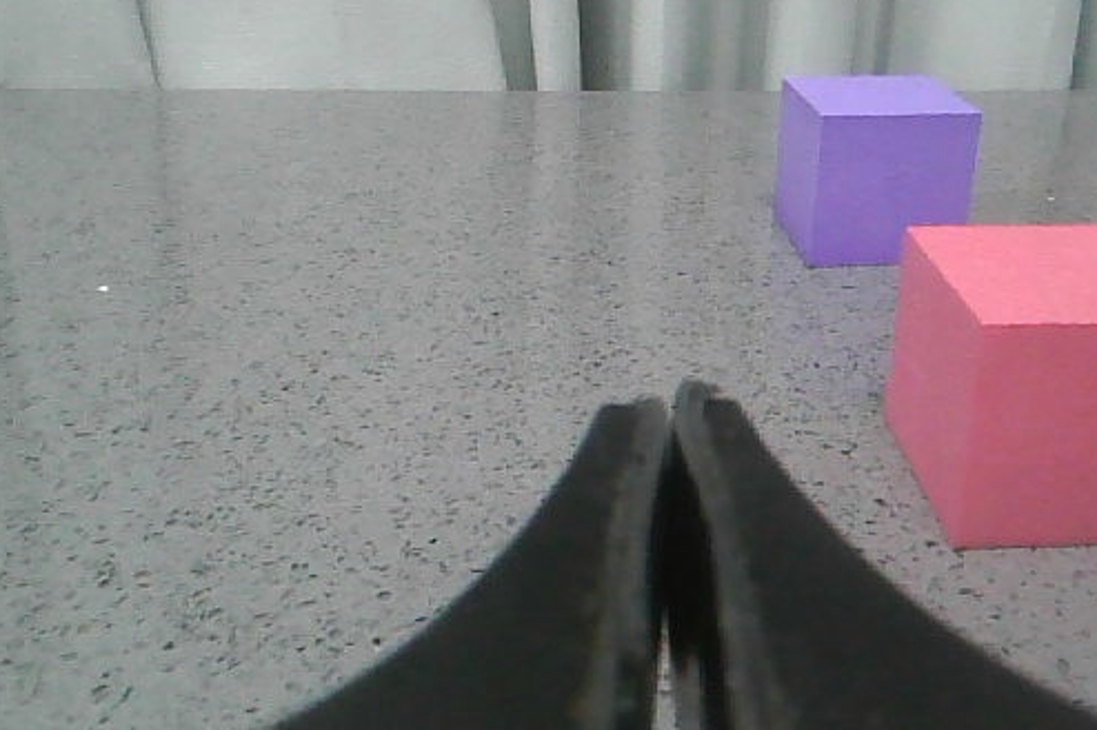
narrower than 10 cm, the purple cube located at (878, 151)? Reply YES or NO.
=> YES
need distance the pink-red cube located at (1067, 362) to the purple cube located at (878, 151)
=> Straight line: 16.7 cm.
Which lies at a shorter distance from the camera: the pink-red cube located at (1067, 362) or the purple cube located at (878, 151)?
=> The pink-red cube, I think.
